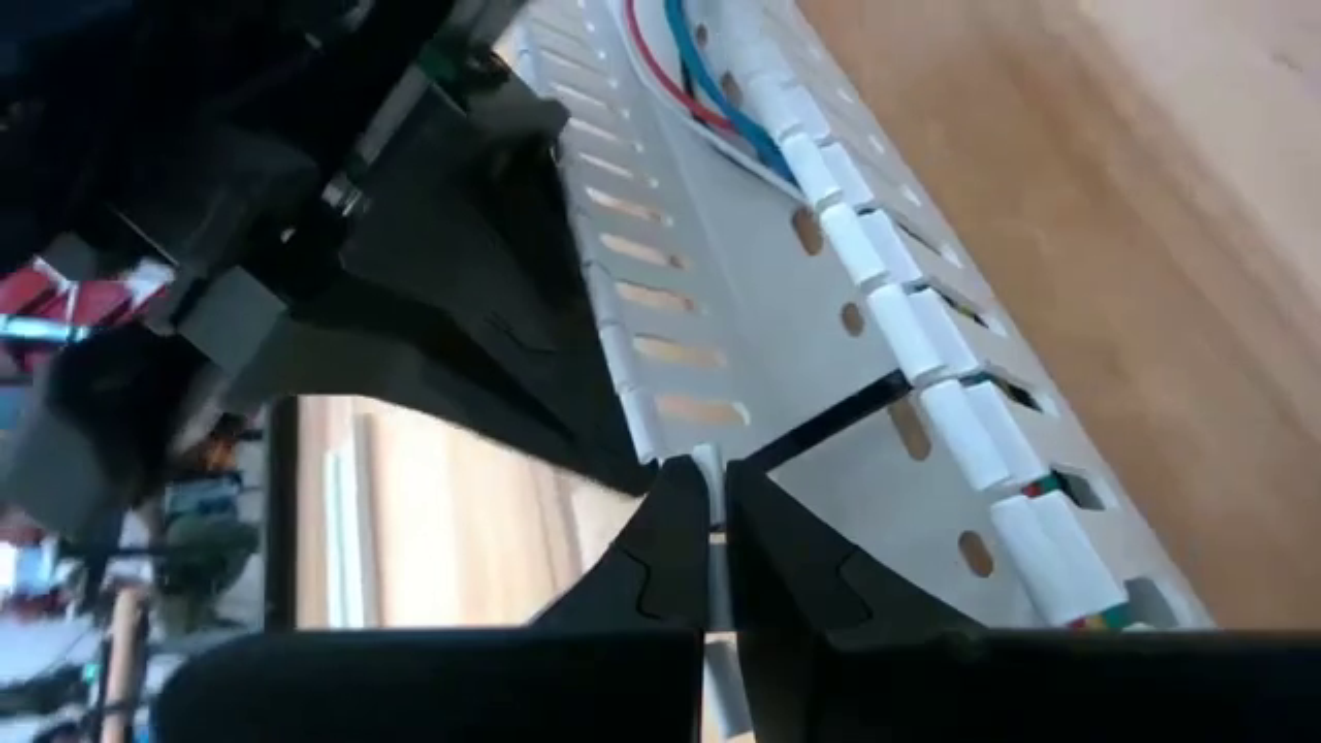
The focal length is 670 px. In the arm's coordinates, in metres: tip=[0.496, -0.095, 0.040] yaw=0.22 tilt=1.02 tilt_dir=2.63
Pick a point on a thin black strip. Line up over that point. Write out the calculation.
Thin black strip: at (882, 393)
Spot straight below the gripper: (844, 502)
Error right in the picture ≈ 0.009 m
Error up in the picture ≈ 0.021 m
Picture right, in the arm's axes = (cos(yaw), sin(yaw)) = (cos(0.22), sin(0.22)) = (0.976, 0.218)
Picture up, in the arm's axes = (-sin(yaw), cos(yaw)) = (-0.218, 0.976)
Move = error right × picture right + error up × picture up = 0.009 × (0.976, 0.218) + 0.021 × (-0.218, 0.976) = (0.004, 0.022) m
Target = tip + move = (0.496, -0.095) + (0.004, 0.022) = (0.500, -0.073) m
Distance to move = √(0.004² + 0.022²) = 0.022 m
Already lined up (within 0.02 m)? 0.022 ≥ 0.02, so no
